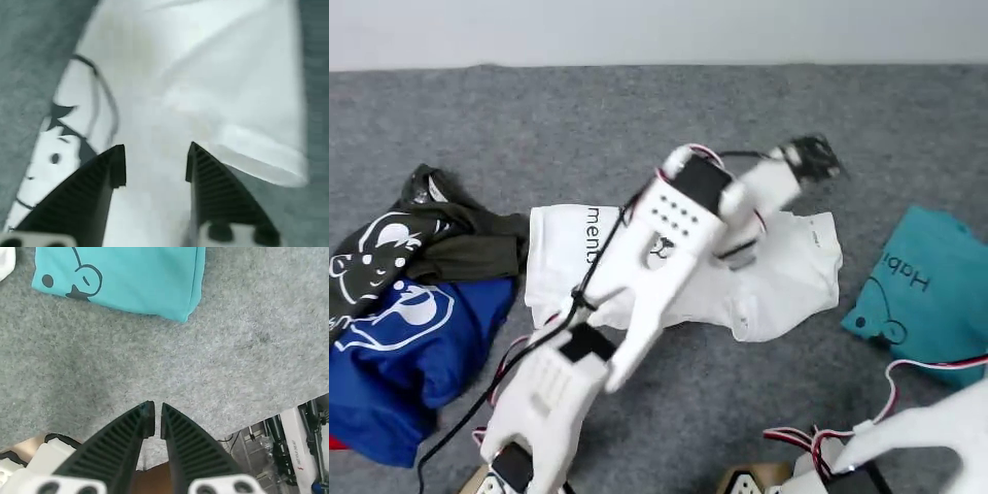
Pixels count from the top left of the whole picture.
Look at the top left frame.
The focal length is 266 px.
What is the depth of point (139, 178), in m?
0.223
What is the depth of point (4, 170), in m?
0.241
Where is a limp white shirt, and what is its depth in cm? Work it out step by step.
Pixel: (202, 71)
Opposite edges: (54, 105), (305, 105)
Apparent size = 305 - 54 = 251 px
Real size ≈ 19.7 cm
Distance from the camera = focal length * real size / apparent size = 266 * 19.7 / 251 = 20.9 cm
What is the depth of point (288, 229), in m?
0.211
